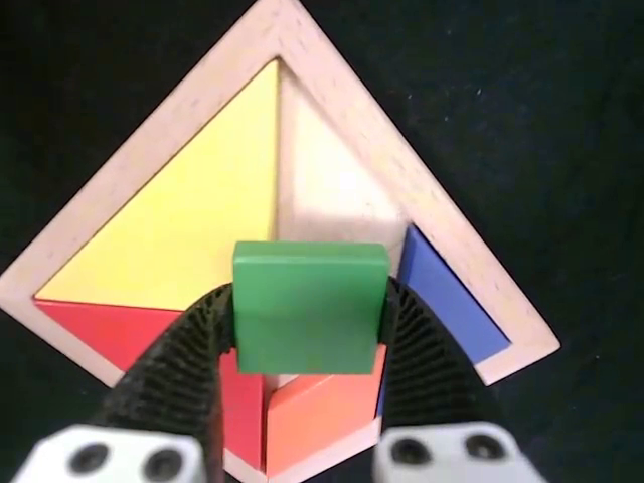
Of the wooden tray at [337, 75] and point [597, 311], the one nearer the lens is the wooden tray at [337, 75].
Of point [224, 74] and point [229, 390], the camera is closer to point [224, 74].
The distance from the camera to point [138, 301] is 0.132 m.
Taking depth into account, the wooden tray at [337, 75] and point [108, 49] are 0.056 m apart.
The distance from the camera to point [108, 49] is 0.110 m.
